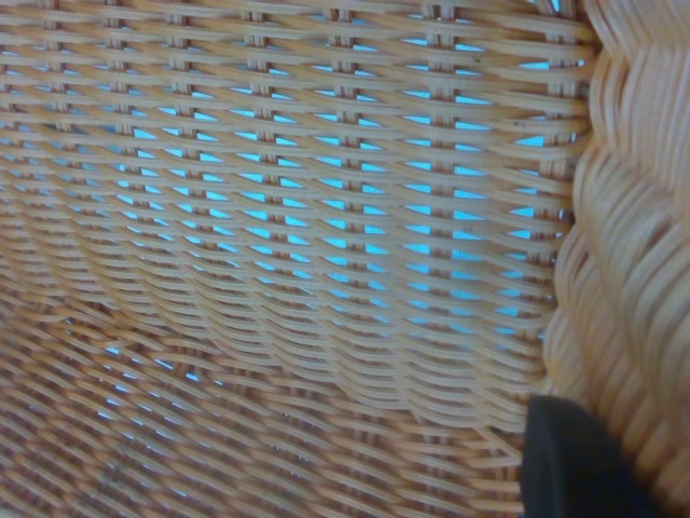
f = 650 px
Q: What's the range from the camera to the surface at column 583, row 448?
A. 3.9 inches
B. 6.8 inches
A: A
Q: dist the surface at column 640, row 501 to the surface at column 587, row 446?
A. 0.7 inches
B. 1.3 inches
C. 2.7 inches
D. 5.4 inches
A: A
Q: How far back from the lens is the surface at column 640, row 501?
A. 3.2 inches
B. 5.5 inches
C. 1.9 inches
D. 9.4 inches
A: A
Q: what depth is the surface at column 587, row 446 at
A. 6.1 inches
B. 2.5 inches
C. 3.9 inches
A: C
